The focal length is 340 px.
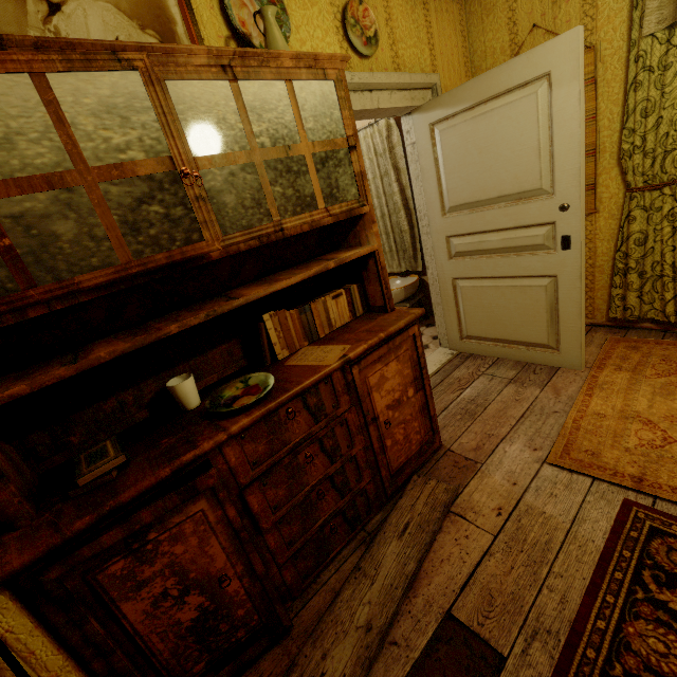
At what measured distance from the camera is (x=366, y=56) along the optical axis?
7.29 ft

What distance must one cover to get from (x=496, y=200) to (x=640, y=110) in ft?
3.35

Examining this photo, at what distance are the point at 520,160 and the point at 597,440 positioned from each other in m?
1.80

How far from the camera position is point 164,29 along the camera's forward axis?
1485 mm

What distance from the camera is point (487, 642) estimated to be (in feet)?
4.10

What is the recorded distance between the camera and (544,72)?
77.3 inches

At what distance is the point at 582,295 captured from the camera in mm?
2314

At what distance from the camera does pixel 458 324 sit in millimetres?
3148

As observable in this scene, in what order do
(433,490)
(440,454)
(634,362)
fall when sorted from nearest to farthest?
(433,490)
(440,454)
(634,362)

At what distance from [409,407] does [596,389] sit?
138 centimetres

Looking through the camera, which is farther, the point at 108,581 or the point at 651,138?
the point at 651,138

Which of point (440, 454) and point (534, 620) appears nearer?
point (534, 620)

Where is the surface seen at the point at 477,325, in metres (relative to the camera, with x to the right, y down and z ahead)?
(1.23, -0.12, 3.00)

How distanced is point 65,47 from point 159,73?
246 mm

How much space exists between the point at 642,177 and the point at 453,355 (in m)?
1.88

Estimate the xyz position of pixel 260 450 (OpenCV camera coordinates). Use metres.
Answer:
(-0.32, 0.45, 1.37)

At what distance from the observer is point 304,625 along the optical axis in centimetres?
146

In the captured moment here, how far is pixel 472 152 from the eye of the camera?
2.43 meters

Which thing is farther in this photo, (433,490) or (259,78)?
(433,490)

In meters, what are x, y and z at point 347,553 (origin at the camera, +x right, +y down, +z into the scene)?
(0.05, 1.08, 1.71)

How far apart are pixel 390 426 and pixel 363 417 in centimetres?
24

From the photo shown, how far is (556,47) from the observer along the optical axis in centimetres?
188

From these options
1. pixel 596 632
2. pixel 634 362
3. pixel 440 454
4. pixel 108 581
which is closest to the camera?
pixel 108 581
